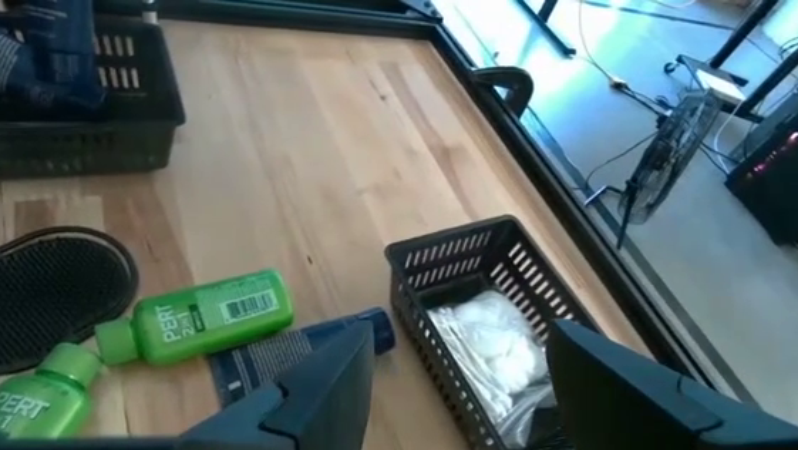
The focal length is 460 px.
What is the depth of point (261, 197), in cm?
34.2
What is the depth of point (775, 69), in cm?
288.1
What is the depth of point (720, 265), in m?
2.009
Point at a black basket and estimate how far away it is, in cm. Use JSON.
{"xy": [477, 257], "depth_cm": 34.4}
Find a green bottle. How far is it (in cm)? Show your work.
Position in the image: (195, 321)
Endpoints: (186, 290), (201, 354)
Span in pixels = √((201 − 186)² + (354 − 290)²) = 66 px
True span ≈ 3.6 cm
Depth = focal length × true span ÷ span in pixels = 460 × 3.6 ÷ 66 = 25.1 cm
